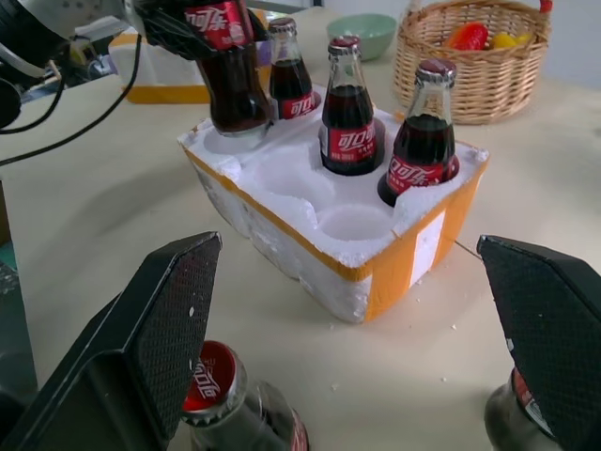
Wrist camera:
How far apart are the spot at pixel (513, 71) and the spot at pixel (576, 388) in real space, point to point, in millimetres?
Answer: 505 millimetres
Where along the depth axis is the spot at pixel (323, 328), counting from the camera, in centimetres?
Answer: 31.4 centimetres
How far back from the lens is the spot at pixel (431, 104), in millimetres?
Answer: 259 millimetres
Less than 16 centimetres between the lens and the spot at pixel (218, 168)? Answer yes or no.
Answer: No
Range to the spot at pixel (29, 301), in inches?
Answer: 14.6 inches
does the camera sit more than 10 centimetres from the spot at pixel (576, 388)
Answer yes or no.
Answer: No
